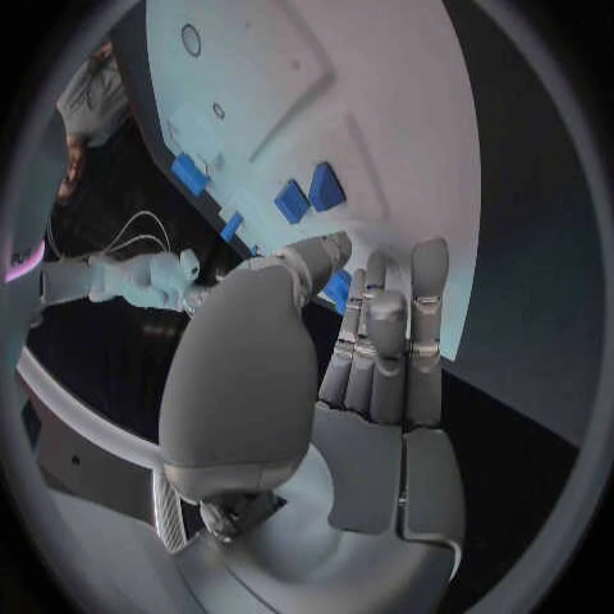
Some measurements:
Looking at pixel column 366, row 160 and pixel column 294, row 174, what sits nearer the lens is pixel column 366, row 160.
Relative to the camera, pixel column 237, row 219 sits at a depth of 22.7 cm.
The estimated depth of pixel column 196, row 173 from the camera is 20.0 cm.
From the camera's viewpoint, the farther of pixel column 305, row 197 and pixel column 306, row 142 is pixel column 305, row 197.
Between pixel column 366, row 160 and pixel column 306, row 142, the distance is 3.5 cm.
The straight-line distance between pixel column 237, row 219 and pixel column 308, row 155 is 17.6 cm.
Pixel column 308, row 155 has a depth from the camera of 8.8 cm.
